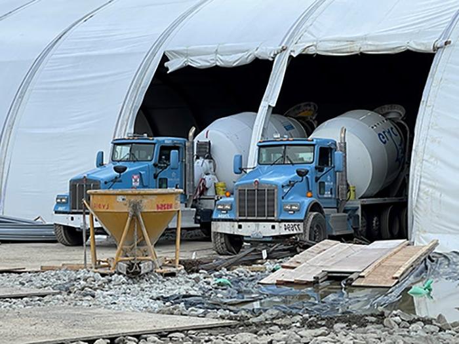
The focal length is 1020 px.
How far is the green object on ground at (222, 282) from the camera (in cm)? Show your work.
Opposite edges: (215, 282), (230, 282)
Actual size ≈ 24.0 cm
Apparent size = 230 - 215 = 15 px
Depth = focal length * actual size / apparent size = 1020 * 24.0 / 15 = 1632.0 cm
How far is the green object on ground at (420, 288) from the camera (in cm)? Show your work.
Opposite edges: (408, 291), (432, 290)
Actual size ≈ 35.8 cm
Apparent size = sqrt((432 - 408)^2 + (291 - 290)^2) = 24 px
Depth = focal length * actual size / apparent size = 1020 * 35.8 / 24 = 1521.5 cm
